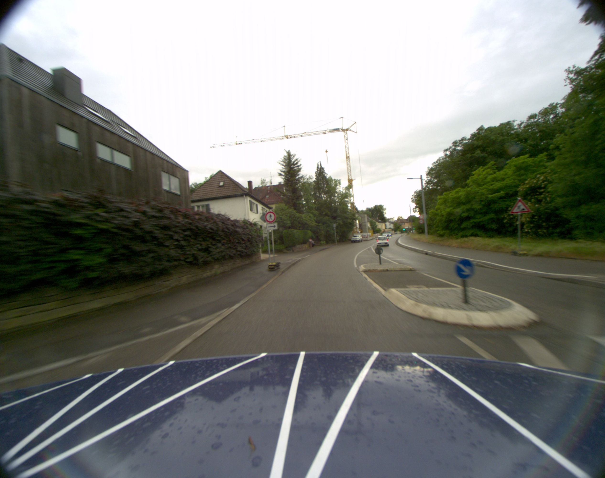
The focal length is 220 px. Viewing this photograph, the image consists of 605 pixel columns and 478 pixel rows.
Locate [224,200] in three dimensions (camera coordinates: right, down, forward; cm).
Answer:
(-929, -459, 2590)

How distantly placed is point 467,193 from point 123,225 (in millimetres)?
23993

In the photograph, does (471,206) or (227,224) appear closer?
(227,224)

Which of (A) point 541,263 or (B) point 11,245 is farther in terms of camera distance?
(A) point 541,263

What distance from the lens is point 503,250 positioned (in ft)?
43.2

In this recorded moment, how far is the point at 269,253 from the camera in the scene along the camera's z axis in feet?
79.7

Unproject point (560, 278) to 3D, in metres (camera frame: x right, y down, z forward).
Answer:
(8.71, 1.35, 7.30)

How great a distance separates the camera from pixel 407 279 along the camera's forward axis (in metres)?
8.28

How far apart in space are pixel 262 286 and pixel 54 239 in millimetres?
5288

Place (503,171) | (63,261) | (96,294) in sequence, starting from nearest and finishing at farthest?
1. (63,261)
2. (96,294)
3. (503,171)

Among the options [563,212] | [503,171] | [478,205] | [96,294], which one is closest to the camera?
[96,294]

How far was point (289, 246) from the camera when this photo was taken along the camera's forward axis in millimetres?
25903

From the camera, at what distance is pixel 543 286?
687cm

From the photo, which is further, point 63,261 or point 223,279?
point 223,279

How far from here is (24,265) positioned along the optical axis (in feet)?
12.9

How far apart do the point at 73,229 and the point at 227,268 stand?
22.3 feet

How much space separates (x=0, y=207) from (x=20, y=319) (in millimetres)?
2081

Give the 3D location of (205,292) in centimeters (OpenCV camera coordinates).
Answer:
(-318, 175, 712)

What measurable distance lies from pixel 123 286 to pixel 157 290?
110 centimetres

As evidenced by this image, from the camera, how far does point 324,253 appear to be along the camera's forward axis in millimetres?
23102

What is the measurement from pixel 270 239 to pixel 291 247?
2817 millimetres

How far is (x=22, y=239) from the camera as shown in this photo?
12.9 ft

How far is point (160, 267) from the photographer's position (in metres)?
6.37
